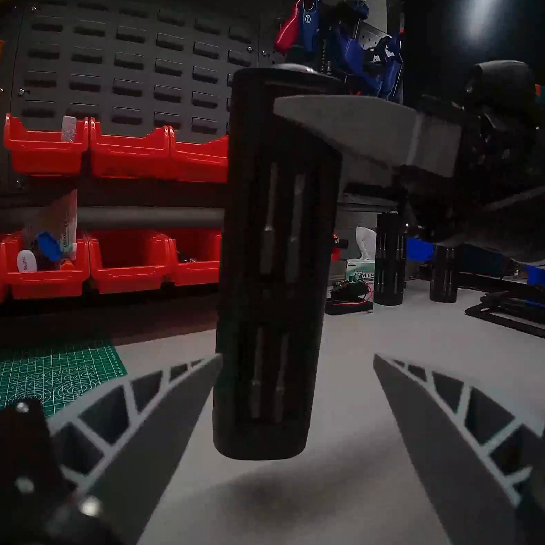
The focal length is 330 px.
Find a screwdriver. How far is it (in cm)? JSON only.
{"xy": [268, 282], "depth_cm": 16.3}
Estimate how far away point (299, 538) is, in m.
0.187
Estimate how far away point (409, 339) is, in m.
0.527
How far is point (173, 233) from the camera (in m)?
0.592
